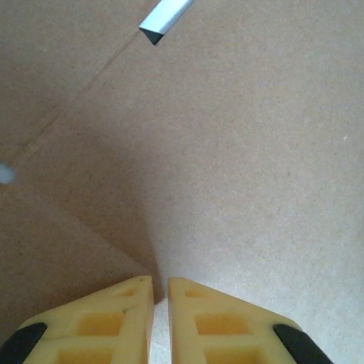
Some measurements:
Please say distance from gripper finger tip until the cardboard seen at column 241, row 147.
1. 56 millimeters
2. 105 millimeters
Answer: 1
